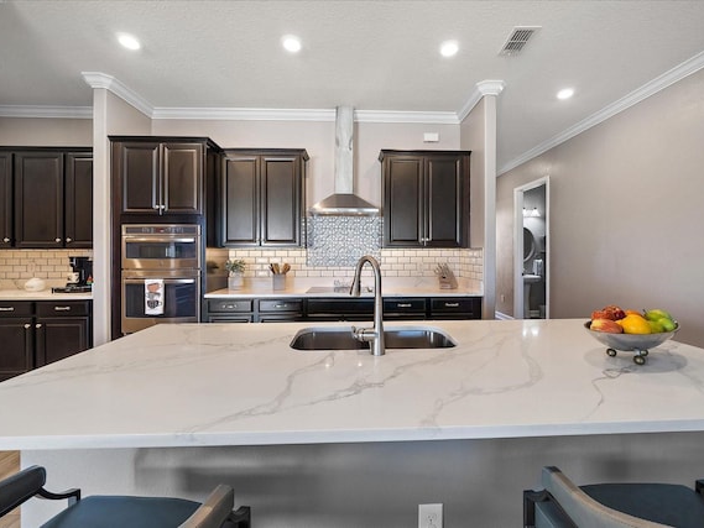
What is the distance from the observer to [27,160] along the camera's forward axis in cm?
359

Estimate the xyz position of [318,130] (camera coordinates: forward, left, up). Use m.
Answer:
(4.00, 0.36, 1.47)

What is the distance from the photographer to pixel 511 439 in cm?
118

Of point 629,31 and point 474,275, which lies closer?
point 629,31

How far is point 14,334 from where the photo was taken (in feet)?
11.0

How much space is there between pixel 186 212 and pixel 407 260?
228 centimetres

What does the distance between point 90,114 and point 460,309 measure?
4.29m

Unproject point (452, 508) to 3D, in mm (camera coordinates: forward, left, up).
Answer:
(1169, -328, -798)

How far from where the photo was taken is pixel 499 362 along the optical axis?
1239 mm

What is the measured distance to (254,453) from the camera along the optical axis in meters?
1.14

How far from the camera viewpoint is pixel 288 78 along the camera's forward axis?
3.24m

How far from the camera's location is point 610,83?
3221 mm

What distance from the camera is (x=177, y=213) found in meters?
3.34

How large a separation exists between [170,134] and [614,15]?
4.04 m

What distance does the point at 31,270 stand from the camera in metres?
3.88

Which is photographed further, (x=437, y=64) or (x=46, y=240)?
(x=46, y=240)

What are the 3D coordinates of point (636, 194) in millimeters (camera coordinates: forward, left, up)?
(3436, -2775, 675)

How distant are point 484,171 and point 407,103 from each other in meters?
1.10

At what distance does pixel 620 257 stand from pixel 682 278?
2.37 feet

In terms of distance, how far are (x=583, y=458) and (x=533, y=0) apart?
2508mm

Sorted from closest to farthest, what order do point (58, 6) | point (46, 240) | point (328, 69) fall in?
point (58, 6)
point (328, 69)
point (46, 240)

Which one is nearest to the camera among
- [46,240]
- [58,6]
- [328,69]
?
[58,6]
